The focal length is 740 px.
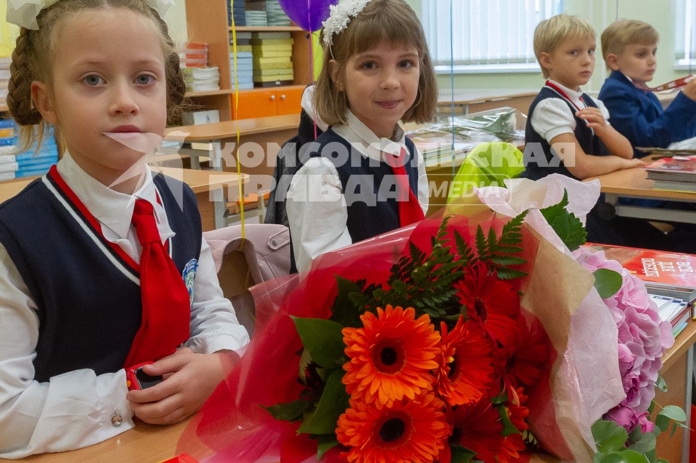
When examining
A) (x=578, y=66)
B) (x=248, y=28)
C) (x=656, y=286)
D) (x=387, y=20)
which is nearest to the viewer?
(x=656, y=286)

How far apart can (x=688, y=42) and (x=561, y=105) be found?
359cm

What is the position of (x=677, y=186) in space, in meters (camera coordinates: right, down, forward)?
(0.95, -0.13, 2.15)

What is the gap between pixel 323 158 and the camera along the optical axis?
138 centimetres

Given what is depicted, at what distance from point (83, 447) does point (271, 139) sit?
304 centimetres

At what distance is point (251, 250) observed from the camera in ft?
4.24

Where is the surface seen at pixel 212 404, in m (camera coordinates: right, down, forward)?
(-0.13, 0.16, 0.70)

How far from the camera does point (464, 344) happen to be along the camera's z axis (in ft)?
2.15

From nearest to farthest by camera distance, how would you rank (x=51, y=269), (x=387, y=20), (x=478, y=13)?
(x=51, y=269), (x=387, y=20), (x=478, y=13)

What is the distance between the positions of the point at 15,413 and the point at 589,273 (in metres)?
0.55

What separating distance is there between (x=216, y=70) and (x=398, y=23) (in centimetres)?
346

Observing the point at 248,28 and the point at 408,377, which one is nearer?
the point at 408,377

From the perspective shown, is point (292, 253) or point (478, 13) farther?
point (478, 13)

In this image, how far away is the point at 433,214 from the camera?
0.76 meters

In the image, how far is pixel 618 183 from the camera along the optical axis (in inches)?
90.7

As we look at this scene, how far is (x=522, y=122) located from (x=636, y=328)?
364cm

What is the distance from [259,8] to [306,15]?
216 centimetres

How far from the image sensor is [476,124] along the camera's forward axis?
3.46 meters

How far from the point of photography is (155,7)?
3.04 ft

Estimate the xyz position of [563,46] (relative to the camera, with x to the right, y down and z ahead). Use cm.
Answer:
(73, -63, 250)

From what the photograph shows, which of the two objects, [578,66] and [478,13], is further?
[478,13]

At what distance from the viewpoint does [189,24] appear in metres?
4.66

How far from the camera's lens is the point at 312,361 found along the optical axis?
2.21ft
